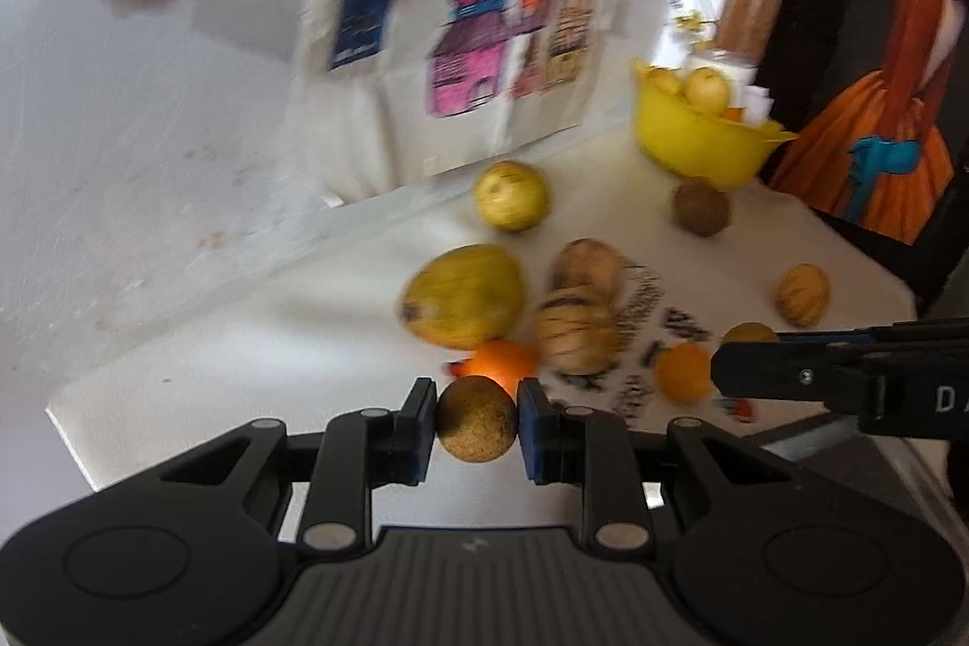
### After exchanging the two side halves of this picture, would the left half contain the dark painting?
Yes

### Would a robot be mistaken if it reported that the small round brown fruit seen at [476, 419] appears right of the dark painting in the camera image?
Yes

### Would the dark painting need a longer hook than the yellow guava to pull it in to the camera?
Yes

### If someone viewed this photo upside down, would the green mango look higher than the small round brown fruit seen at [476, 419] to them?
No

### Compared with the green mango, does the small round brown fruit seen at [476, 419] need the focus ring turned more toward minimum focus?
Yes

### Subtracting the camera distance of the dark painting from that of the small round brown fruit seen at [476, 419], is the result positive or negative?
Negative

